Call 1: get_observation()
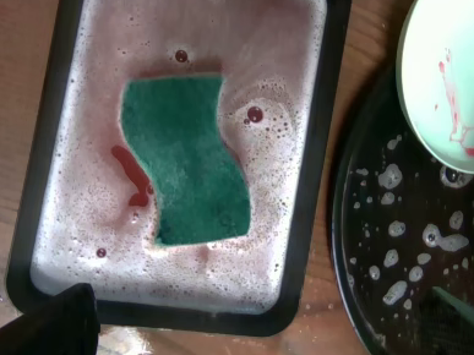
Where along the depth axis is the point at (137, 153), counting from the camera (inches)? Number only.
10.9

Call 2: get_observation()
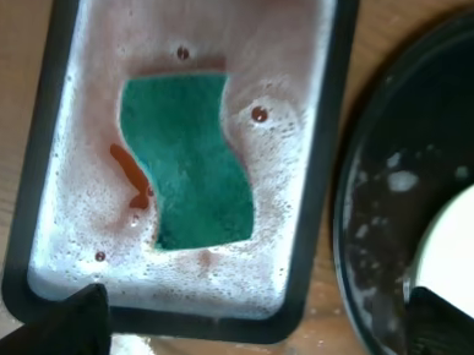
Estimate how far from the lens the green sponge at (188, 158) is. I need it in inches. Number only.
10.4

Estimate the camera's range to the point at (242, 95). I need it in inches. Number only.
11.1

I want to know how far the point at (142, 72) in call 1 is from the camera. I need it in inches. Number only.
11.0

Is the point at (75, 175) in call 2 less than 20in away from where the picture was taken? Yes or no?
yes

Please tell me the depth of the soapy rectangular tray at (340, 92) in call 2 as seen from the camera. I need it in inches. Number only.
11.7

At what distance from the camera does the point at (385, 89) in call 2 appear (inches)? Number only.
11.8

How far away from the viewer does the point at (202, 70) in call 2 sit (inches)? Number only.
10.9

